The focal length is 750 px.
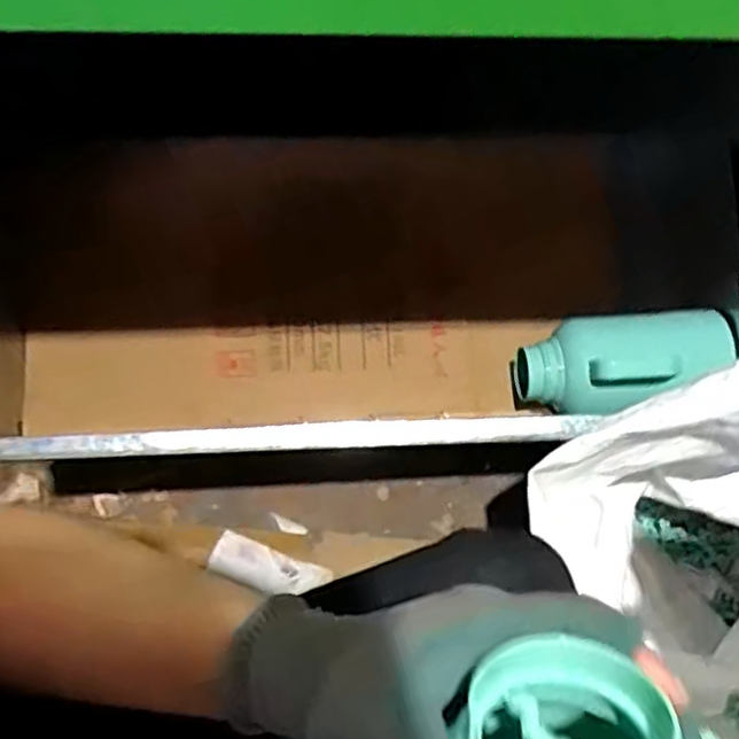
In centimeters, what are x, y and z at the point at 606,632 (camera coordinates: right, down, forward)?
(8.7, 9.7, 26.6)

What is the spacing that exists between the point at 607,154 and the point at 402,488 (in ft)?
1.52

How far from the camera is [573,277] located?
97.5cm

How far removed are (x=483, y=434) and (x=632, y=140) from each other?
0.34 m

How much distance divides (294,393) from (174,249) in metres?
0.20

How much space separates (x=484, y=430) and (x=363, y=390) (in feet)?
0.61

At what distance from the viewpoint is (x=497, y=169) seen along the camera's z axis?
784 mm

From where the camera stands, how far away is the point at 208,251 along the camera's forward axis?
2.737 feet

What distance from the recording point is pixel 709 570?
3.238 ft

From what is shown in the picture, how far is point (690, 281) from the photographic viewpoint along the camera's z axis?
975 millimetres

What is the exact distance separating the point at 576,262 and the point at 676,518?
1.255 feet

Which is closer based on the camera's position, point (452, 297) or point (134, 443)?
point (134, 443)

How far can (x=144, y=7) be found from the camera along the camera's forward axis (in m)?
0.35

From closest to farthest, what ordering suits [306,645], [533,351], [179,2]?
[306,645]
[179,2]
[533,351]

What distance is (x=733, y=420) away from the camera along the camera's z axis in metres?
0.67

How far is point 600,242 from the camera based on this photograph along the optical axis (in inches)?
36.39

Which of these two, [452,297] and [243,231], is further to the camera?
[452,297]

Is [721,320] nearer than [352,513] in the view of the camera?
Yes

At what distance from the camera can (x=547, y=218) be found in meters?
0.87

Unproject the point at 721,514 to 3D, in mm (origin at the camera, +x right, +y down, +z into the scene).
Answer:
(439, 181, 903)

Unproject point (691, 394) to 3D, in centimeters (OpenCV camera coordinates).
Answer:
(29.7, 2.3, 67.5)

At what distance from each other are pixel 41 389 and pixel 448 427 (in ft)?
1.48

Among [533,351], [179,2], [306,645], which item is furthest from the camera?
[533,351]
